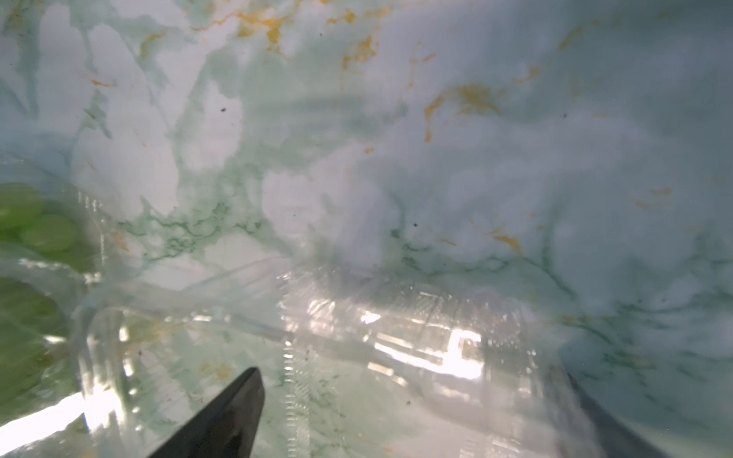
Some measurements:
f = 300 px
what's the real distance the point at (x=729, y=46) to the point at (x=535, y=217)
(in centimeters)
~5.7 centimeters.
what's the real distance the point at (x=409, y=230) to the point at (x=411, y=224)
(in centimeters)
~0.2 centimeters.
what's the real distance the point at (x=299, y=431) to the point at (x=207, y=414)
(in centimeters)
~7.6 centimeters.
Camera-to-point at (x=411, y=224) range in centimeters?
~10.2 centimeters.
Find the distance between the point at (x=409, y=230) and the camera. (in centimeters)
~10.2 centimeters.
